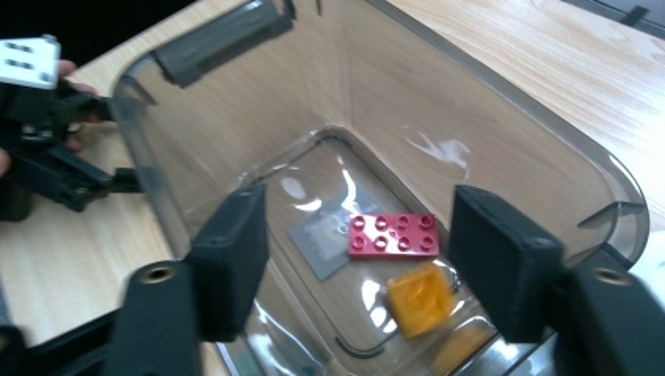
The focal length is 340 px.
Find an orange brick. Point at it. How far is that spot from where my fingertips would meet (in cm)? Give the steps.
Where the fingertips would meet: pixel (358, 207), depth ≈ 11.2 cm
Orange brick: pixel (421, 298), depth ≈ 22.1 cm
Ahead = object depth - fingertip depth = 22.1 - 11.2 = 10.9 cm
Right of the fingertips ≈ 4.9 cm
Down from the fingertips ≈ 6.5 cm
Straight-line distance = √(ahead² + right² + down²) = √(10.9² + 4.9² + 6.5²) = 13.6 cm
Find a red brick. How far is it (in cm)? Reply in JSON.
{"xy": [392, 235], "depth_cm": 24.5}
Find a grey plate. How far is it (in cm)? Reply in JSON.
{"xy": [327, 242], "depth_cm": 26.3}
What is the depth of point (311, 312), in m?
0.241
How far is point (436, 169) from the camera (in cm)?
25.2
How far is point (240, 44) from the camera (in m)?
0.227
